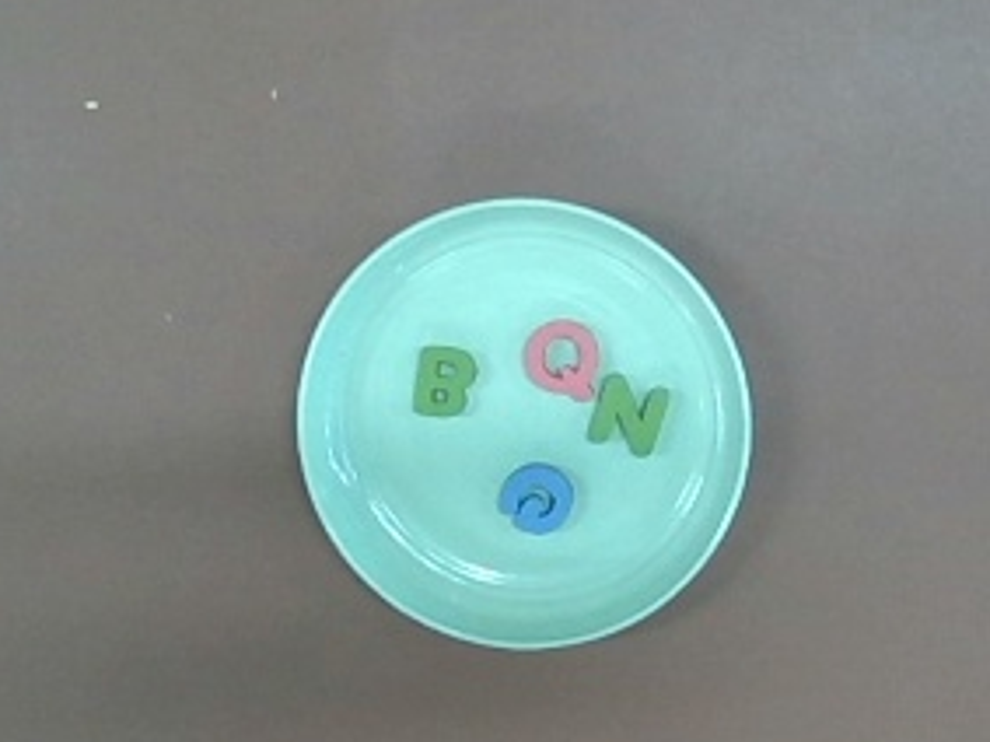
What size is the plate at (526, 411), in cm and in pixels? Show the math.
Real size ≈ 19.7 cm
Edge pixels: (299, 425), (750, 425)
Apparent size = 750 - 299 = 451 px
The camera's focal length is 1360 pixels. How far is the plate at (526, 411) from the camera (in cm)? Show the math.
Distance from the camera = focal length × real size / apparent size = 1360 × 19.7 / 451 = 59.4 cm
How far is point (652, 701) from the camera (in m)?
0.637
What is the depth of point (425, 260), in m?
0.593
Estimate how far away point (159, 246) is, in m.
0.604
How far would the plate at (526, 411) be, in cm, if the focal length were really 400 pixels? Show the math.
Distance from the camera = focal length × real size / apparent size = 400 × 19.7 / 451 = 17.5 cm
